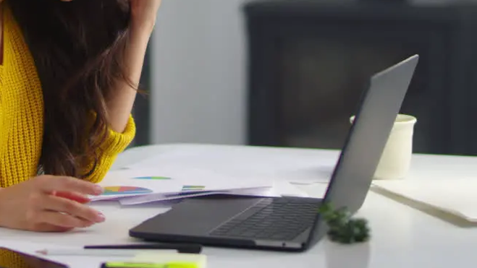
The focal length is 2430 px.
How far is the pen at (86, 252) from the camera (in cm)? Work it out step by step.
Edges: (34, 251), (136, 252)
True size across the line of sight ≈ 12.6 cm
Apparent size = √((136 - 34)² + (252 - 251)²) = 102 px
Depth = focal length × true size / apparent size = 2430 × 12.6 / 102 = 300.2 cm
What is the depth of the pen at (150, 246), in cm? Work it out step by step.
Edges: (83, 245), (202, 248)
True size across the line of sight ≈ 14.9 cm
Apparent size = √((202 - 83)² + (248 - 245)²) = 119 px
Depth = focal length × true size / apparent size = 2430 × 14.9 / 119 = 304.3 cm
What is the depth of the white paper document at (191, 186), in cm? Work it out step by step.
Edges: (103, 190), (272, 181)
True size across the line of sight ≈ 23.8 cm
Apparent size = √((272 - 103)² + (190 - 181)²) = 169 px
Depth = focal length × true size / apparent size = 2430 × 23.8 / 169 = 342.2 cm
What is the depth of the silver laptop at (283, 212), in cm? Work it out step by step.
Edges: (131, 236), (417, 55)
True size across the line of sight ≈ 43.6 cm
Apparent size = √((417 - 131)² + (236 - 55)²) = 338 px
Depth = focal length × true size / apparent size = 2430 × 43.6 / 338 = 313.5 cm
